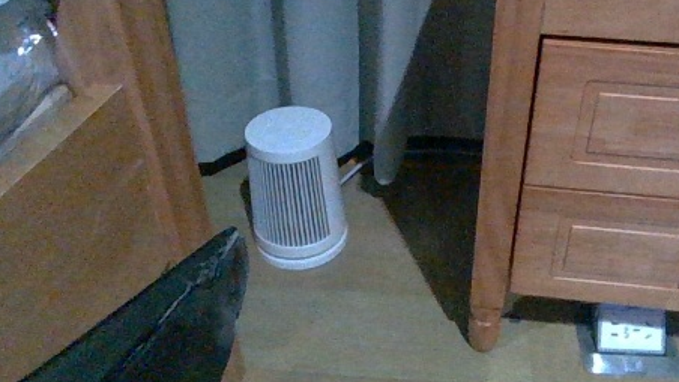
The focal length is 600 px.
Query: Can you estimate how long the small white ribbed canister at <295, 185> is?
[a] 0.224 m
[b] 0.116 m
Result: [a]
Query: More than 0.05 m wide: is that true of the small white ribbed canister at <295, 185>?
[a] No
[b] Yes
Result: [b]
Query: From where this photo was taken, how far away is the small white ribbed canister at <295, 185>?
[a] 1.538 m
[b] 0.780 m
Result: [b]
